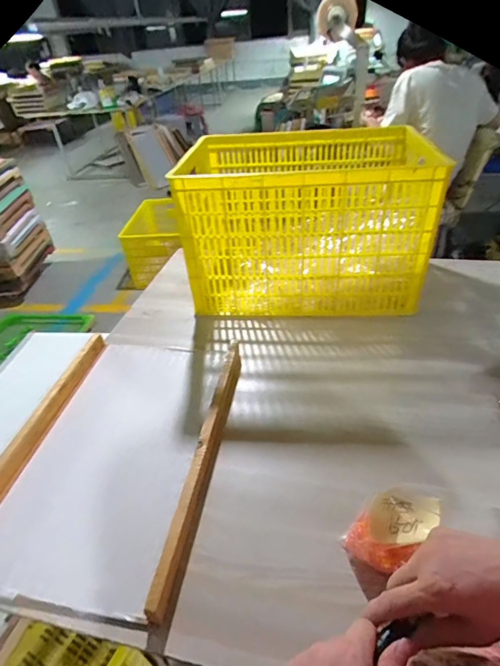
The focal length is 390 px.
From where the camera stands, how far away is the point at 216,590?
567mm

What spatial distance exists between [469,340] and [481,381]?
14.4cm

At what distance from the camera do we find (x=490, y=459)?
28.54 inches

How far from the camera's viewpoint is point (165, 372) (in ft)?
3.08

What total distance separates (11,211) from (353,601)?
2339 mm

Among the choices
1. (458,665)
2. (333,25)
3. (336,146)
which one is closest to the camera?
(458,665)

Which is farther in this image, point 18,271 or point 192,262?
point 18,271

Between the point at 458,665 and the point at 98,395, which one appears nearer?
the point at 458,665

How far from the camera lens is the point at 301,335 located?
1019 mm

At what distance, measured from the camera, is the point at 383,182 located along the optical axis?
0.85 meters

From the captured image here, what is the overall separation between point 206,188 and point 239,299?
0.31 metres

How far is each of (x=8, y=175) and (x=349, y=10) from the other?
1.83 meters

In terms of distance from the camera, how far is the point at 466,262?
1.24m

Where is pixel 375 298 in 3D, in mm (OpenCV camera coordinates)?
(327, -91, 1017)

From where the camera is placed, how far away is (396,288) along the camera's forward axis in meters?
1.01

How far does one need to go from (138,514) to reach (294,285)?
64.6 centimetres

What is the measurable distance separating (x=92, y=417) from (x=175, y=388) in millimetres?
185

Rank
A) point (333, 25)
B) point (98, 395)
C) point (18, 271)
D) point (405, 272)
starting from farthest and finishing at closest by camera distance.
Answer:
point (18, 271)
point (333, 25)
point (405, 272)
point (98, 395)

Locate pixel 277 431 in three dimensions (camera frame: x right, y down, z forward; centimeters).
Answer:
(5.7, 20.3, 80.4)

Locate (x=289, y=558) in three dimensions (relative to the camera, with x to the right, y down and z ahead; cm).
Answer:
(6.1, 35.2, 60.9)

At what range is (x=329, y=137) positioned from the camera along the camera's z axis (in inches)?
44.67

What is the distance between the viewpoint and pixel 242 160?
45.69 inches
